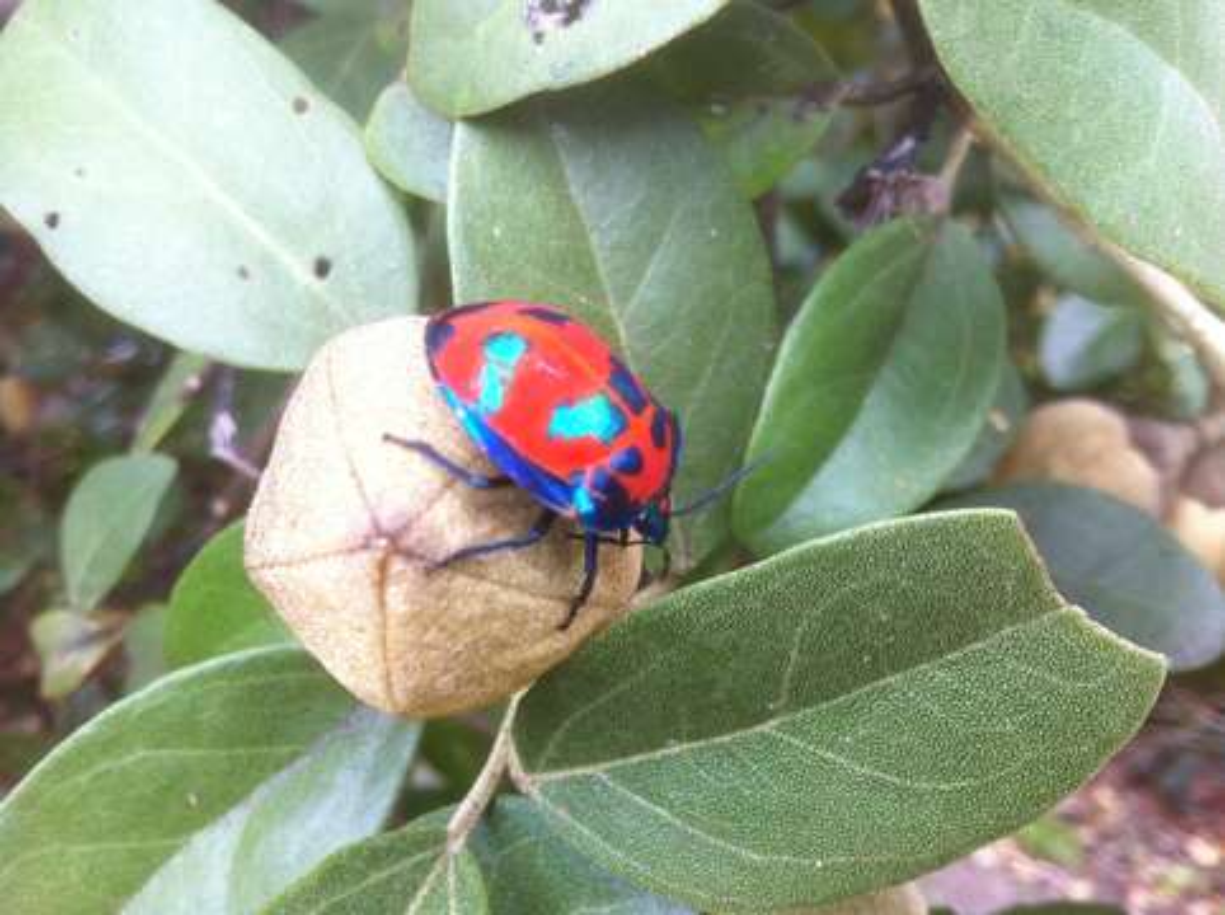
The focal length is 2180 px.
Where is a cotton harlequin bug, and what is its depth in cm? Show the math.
Position in the image: (555, 425)
Opposite edges: (451, 311), (659, 542)
Size in pixels = sqrt((659 - 451)**2 + (542 - 311)**2) = 311 px
True size ~ 1.8 cm
Distance from the camera = focal length * true size / size in pixels = 2180 * 1.8 / 311 = 12.6 cm
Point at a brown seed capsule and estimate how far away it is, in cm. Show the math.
Position in the image: (400, 527)
Opposite edges: (298, 390), (522, 684)
Size in pixels = sqrt((522 - 298)**2 + (684 - 390)**2) = 370 px
True size ~ 2.1 cm
Distance from the camera = focal length * true size / size in pixels = 2180 * 2.1 / 370 = 12.4 cm
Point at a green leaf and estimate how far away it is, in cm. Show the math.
Position in the image: (629, 260)
Opposite edges: (522, 108), (745, 438)
Size in pixels = sqrt((745 - 522)**2 + (438 - 108)**2) = 398 px
True size ~ 2.7 cm
Distance from the camera = focal length * true size / size in pixels = 2180 * 2.7 / 398 = 14.8 cm
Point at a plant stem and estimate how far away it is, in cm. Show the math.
Position in the image: (484, 781)
Opposite edges: (451, 852), (524, 690)
Size in pixels = sqrt((524 - 451)**2 + (852 - 690)**2) = 178 px
True size ~ 1.1 cm
Distance from the camera = focal length * true size / size in pixels = 2180 * 1.1 / 178 = 13.5 cm
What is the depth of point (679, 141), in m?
0.149
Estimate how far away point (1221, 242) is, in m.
0.128
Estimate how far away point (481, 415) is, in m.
0.125
